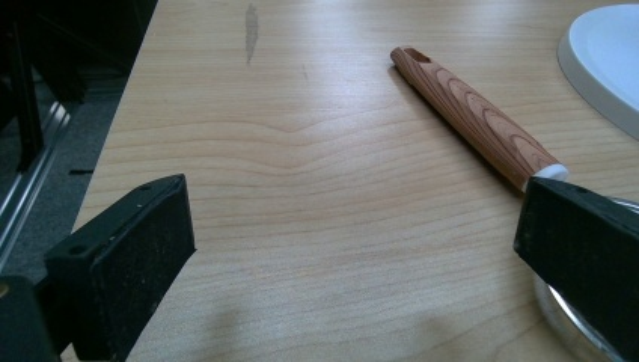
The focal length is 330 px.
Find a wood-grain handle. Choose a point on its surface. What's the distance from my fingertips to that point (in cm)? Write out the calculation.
Where the fingertips would meet: at (348, 186), depth ≈ 11.2 cm
Wood-grain handle: at (508, 147), depth ≈ 14.1 cm
Forward = object depth − fingertip depth = 14.1 − 11.2 = 2.9 cm
Right of the fingertips ≈ 7.2 cm
Down from the fingertips ≈ -1.7 cm
Distance = √(forward² + right² + down²) = √(2.9² + 7.2² + (-1.7)²) = 7.9 cm
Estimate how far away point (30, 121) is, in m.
1.006
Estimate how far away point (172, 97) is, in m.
0.184
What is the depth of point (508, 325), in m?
0.111
